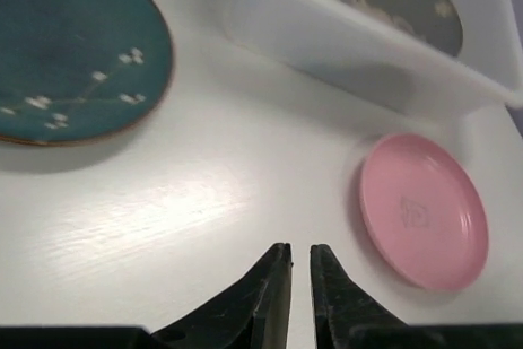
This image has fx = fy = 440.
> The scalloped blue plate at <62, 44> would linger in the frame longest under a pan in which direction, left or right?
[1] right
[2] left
2
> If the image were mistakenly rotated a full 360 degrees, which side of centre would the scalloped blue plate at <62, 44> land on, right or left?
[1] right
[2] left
2
